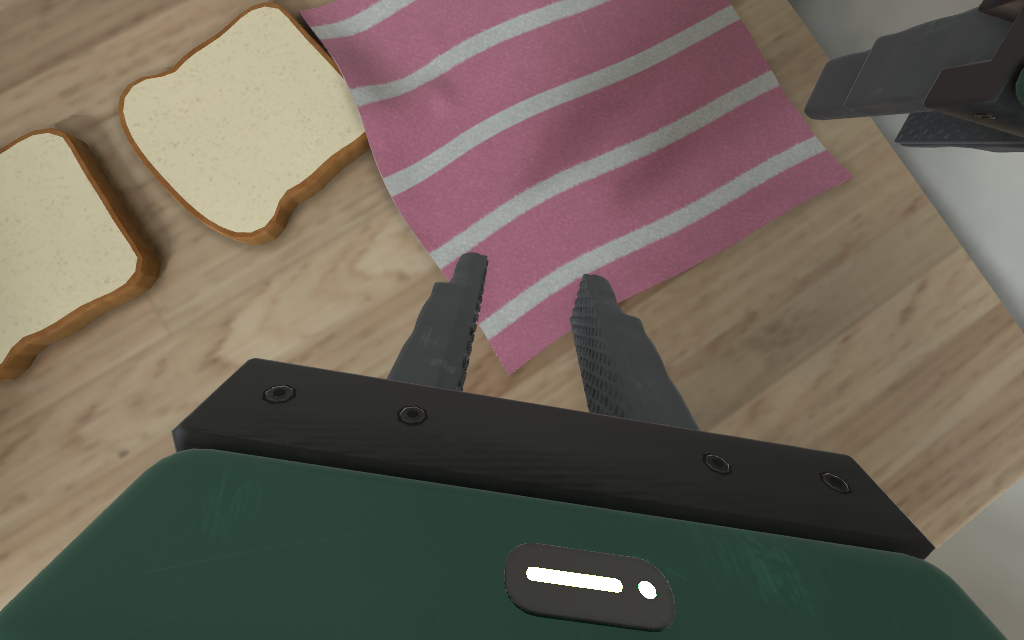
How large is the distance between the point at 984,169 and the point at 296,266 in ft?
1.45

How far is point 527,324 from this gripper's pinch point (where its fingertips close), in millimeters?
66

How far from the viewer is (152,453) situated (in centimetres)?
22.9

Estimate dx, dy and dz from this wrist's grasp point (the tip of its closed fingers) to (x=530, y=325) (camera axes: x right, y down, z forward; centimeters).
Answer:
(0.3, 1.6, 6.4)

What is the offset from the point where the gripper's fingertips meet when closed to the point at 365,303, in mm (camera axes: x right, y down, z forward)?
(-91, 3, 59)

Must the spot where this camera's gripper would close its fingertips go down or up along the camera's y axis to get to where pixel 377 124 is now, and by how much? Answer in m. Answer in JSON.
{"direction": "up", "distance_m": 0.096}

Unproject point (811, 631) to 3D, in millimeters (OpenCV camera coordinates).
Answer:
(33, 35, 48)

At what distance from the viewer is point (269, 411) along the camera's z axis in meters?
0.06

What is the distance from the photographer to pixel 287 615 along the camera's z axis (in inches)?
1.58

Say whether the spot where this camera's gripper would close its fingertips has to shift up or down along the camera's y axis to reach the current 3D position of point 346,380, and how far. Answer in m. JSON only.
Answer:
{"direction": "down", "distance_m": 0.023}

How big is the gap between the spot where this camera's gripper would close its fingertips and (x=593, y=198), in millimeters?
104

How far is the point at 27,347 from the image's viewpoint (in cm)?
22.0

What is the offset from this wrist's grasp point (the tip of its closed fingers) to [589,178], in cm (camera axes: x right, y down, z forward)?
(3.9, -7.2, 7.5)

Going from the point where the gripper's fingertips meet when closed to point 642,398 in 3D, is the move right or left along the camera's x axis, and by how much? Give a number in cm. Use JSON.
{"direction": "right", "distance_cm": 2.3}

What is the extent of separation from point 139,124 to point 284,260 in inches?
4.01

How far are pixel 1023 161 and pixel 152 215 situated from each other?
1.698 feet

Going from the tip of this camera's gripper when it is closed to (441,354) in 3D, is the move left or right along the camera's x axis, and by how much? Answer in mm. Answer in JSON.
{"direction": "left", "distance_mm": 25}

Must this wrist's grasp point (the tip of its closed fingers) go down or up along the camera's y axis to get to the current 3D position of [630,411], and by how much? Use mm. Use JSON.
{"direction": "down", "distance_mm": 34}

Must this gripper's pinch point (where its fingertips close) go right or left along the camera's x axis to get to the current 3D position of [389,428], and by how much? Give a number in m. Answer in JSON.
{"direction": "left", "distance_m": 0.026}

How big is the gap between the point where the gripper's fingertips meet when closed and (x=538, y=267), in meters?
0.07
